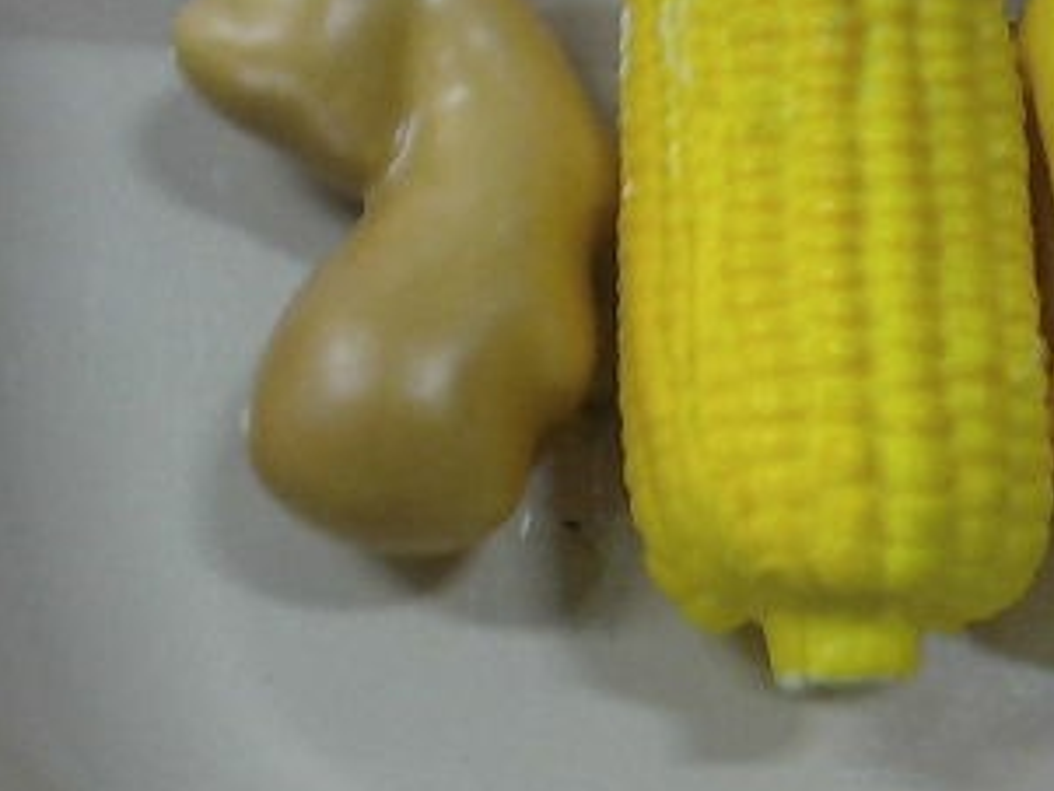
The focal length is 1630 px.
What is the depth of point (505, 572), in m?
0.218
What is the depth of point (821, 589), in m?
0.182
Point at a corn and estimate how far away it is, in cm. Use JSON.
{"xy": [828, 348], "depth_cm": 18.3}
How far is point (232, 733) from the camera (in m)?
0.212
